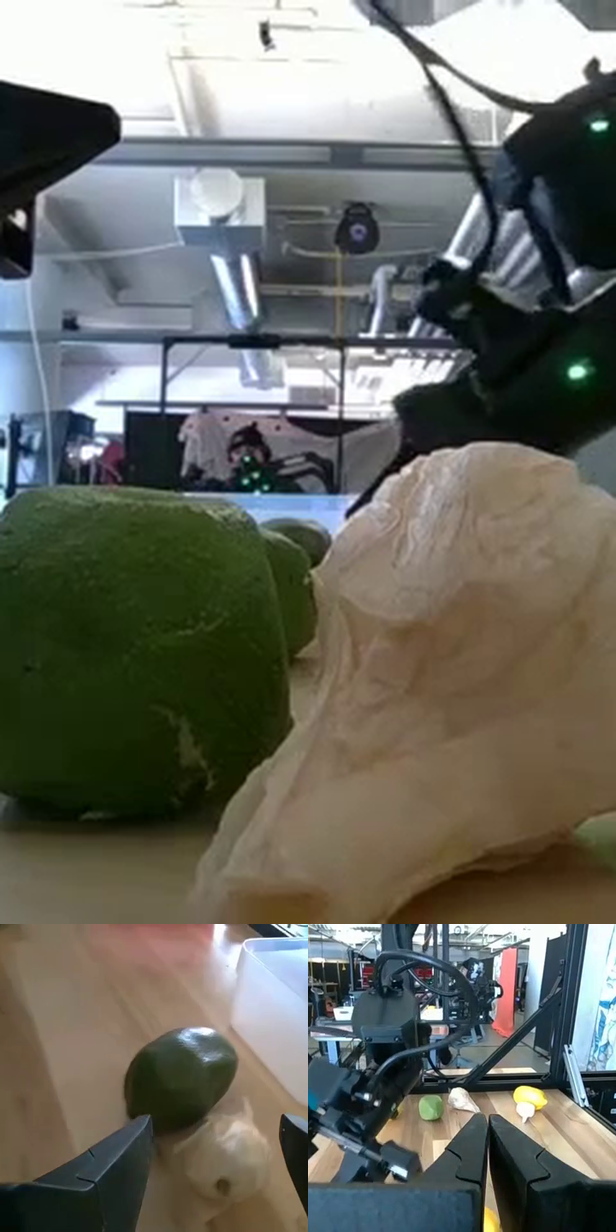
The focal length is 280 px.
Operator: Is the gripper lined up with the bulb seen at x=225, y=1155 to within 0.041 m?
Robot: Yes
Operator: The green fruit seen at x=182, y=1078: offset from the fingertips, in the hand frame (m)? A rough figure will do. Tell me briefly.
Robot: 0.02 m left, 0.01 m up and 0.04 m forward from the fingertips.
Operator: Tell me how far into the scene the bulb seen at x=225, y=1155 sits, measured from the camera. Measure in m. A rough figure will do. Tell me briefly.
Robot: Roughly 0.12 m from the viewpoint.
